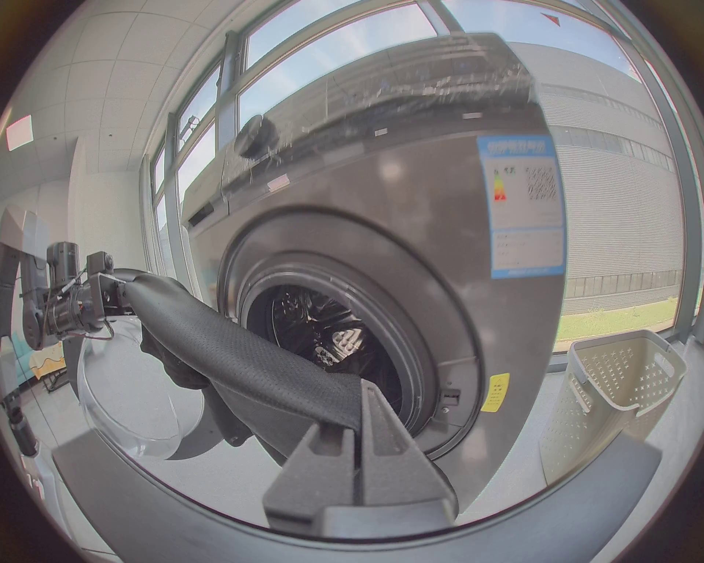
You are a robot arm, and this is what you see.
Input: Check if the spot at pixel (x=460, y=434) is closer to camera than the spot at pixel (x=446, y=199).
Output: No
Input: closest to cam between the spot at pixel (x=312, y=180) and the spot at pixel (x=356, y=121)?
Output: the spot at pixel (x=356, y=121)
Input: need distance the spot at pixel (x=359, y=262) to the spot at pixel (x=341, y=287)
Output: approx 3.4 centimetres
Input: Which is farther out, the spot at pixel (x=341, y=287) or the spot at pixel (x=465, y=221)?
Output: The spot at pixel (x=341, y=287) is deeper.
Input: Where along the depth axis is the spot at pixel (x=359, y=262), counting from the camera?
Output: Depth: 18.8 centimetres.
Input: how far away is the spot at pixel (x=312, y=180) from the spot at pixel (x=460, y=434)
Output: 34.5 centimetres or so.
